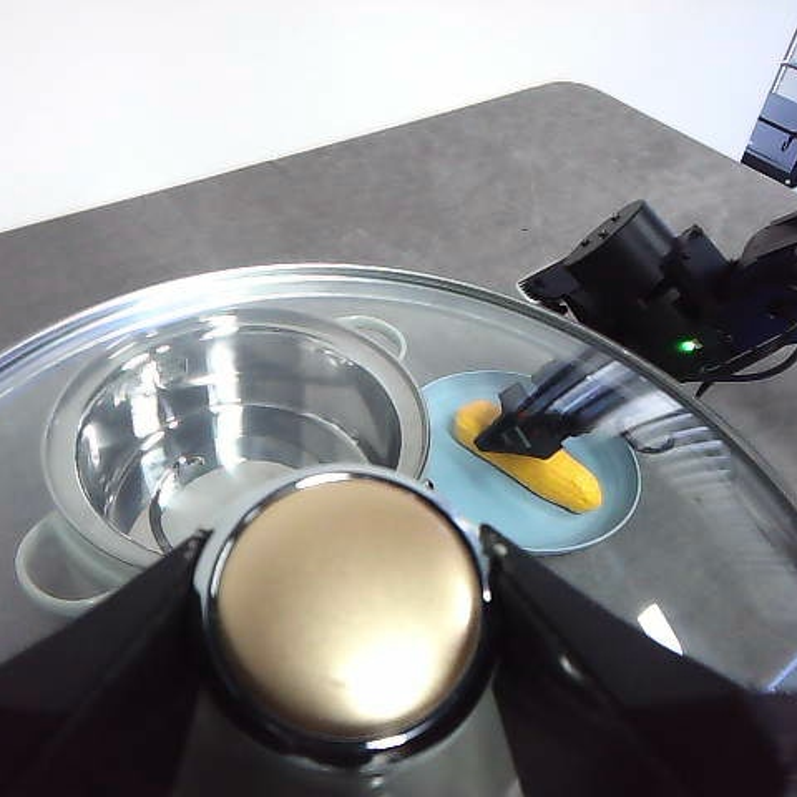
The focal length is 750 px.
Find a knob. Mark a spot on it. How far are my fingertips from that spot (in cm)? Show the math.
Where the fingertips would meet: pixel (343, 551), depth ≈ 13.3 cm
Knob: pixel (346, 605), depth ≈ 9.8 cm
Forward = object depth - fingertip depth = 9.8 - 13.3 = -3.5 cm
Right of the fingertips ≈ 0.0 cm
Down from the fingertips ≈ 0.0 cm
Total distance = √(forward² + right² + down²) = √((-3.5)² + 0.0² + 0.0²) = 3.5 cm
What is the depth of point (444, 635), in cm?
9.6
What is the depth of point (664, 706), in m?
0.070
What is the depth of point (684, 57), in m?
1.336
